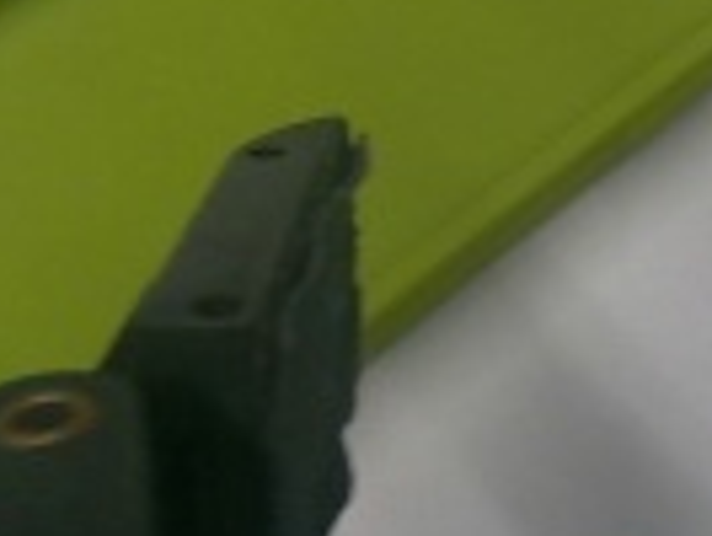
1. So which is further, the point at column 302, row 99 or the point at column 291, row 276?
point at column 302, row 99
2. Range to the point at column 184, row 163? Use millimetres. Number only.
159
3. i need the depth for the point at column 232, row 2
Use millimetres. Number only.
166
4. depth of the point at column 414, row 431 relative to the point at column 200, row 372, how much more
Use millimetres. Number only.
72
